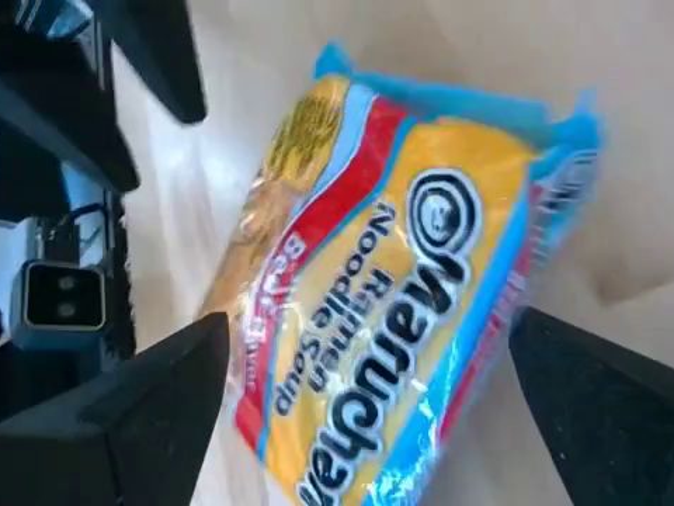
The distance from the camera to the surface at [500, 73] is 14.5 centimetres.
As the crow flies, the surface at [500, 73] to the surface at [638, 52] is 3.7 centimetres.
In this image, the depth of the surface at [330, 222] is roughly 13.6 centimetres.
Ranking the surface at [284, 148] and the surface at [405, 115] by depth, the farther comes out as the surface at [284, 148].
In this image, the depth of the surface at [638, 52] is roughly 12.0 centimetres.
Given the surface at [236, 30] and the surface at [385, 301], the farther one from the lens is the surface at [236, 30].
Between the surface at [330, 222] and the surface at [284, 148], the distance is 4.0 centimetres.
